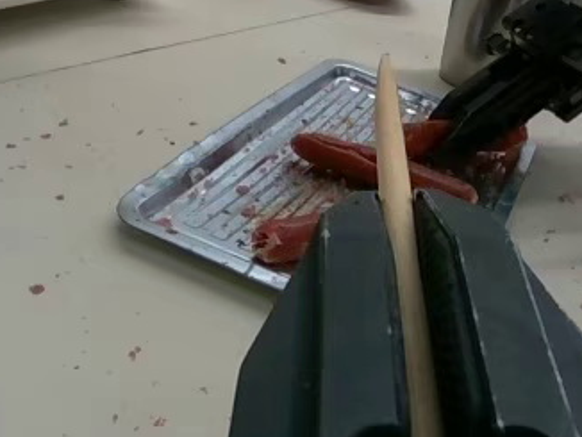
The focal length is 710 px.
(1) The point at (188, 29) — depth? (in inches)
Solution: 19.2in
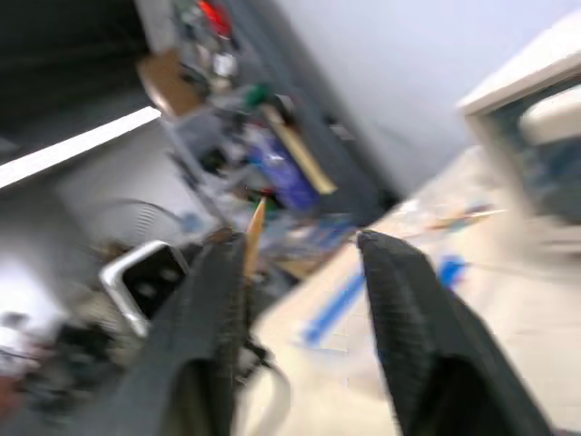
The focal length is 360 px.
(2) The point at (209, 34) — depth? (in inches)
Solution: 42.6in
